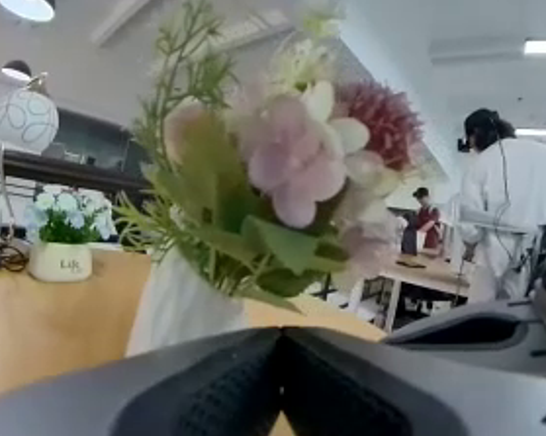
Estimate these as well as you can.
I'm wondering how far the spot at (53, 313) is from the little potted plant near (65, 235).
Options: 10.4 inches | 18.4 inches | 3.3 inches | 5.9 inches
5.9 inches
Verify: the spot at (216, 350) has smaller depth from the camera than the spot at (67, 294).
Options: Yes | No
Yes
Let me know the depth of the little potted plant near (65, 235).
Options: 78.4 inches | 38.5 inches | 18.9 inches
18.9 inches
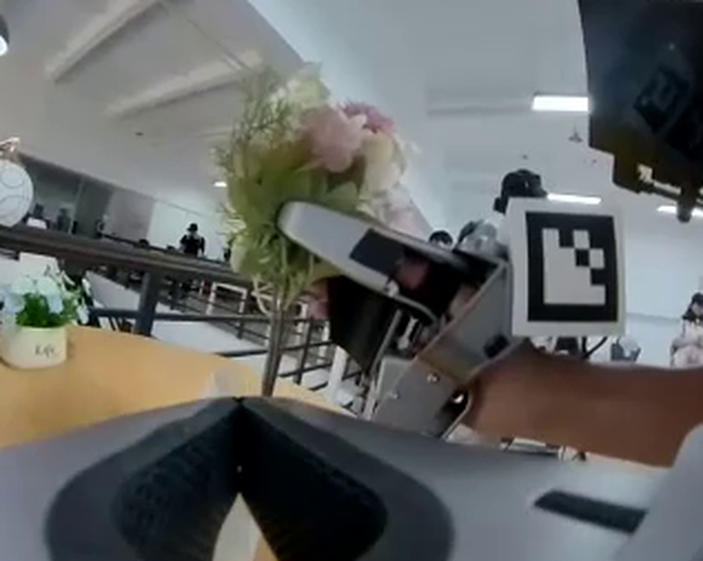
I'm wondering how far the small potted plant near (36, 322) is from the spot at (125, 460).
Options: 21.7 inches | 10.9 inches | 5.5 inches
21.7 inches
Verify: the spot at (52, 245) has smaller depth from the camera than the small potted plant near (36, 322).
Options: Yes | No
No
Let me know the depth of the spot at (484, 80).
Options: 167.5 inches | 110.7 inches | 48.3 inches | 73.1 inches
110.7 inches
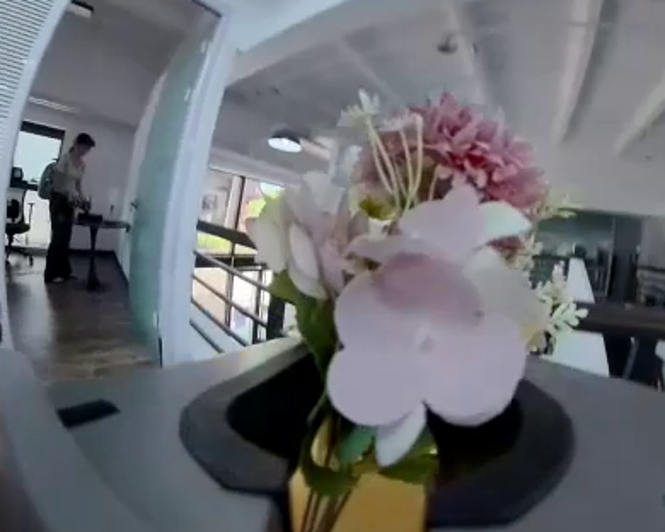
I'm wondering how far the spot at (190, 246) is from the spot at (580, 75).
Options: 723.0 inches | 159.4 inches | 436.8 inches | 263.9 inches
159.4 inches
Verify: the spot at (549, 74) has smaller depth from the camera than the spot at (202, 174).
Options: Yes | No
No
Let me know the depth of the spot at (198, 38).
Options: 26.9 inches | 86.8 inches | 15.0 inches | 48.3 inches
48.3 inches
